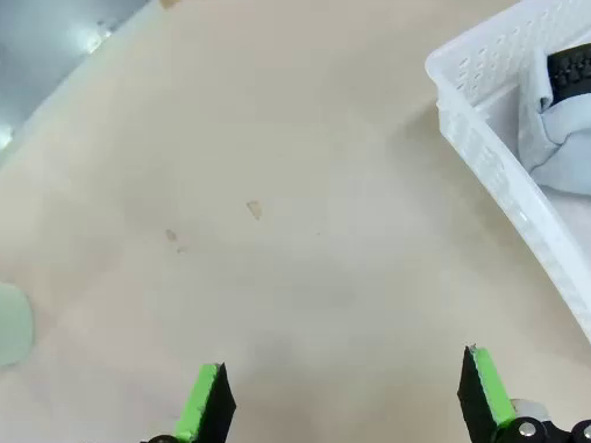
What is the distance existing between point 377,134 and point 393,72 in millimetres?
46

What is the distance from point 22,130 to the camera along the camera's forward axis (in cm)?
151.0

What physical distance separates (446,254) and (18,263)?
13.20 inches

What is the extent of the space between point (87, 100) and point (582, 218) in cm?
37.8

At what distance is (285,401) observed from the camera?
0.239 metres

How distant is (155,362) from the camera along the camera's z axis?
0.862 ft

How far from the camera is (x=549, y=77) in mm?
168

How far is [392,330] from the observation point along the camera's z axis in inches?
9.16

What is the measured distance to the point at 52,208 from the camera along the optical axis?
0.306 m

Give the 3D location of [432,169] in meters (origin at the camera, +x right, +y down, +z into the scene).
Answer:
(0.082, -0.032, 0.243)

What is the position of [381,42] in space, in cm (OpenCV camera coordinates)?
(5.7, -12.2, 26.6)

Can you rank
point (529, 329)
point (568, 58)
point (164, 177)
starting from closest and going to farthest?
point (568, 58) < point (529, 329) < point (164, 177)

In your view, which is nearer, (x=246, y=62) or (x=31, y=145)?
(x=246, y=62)

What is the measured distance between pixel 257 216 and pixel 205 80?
112 mm

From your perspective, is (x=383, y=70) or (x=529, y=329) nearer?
(x=529, y=329)

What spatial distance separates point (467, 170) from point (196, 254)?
0.178m

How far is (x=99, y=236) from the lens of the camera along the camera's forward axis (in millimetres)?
290

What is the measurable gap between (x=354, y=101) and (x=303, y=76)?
0.041m

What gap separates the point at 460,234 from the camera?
23.3cm

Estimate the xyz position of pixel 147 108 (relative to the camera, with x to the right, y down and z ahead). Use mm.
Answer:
(-113, -86, 300)

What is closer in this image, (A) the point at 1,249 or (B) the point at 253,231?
(B) the point at 253,231

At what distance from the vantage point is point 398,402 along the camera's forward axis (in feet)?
0.735

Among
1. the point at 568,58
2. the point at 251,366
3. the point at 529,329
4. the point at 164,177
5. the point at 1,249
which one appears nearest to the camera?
the point at 568,58
